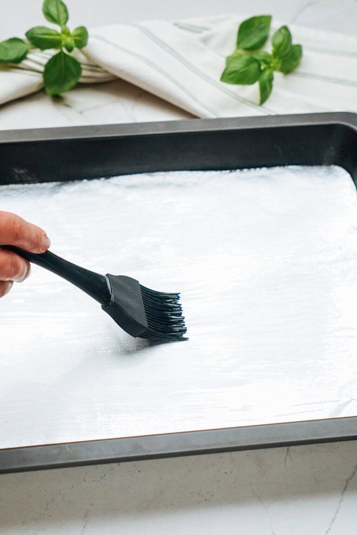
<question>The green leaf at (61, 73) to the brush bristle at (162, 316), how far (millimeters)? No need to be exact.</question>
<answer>236 millimeters</answer>
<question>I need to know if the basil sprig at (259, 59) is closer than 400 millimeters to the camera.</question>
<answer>no</answer>
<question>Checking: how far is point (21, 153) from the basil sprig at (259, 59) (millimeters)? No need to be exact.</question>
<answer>221 millimeters</answer>
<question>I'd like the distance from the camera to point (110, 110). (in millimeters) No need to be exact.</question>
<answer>755 millimeters</answer>
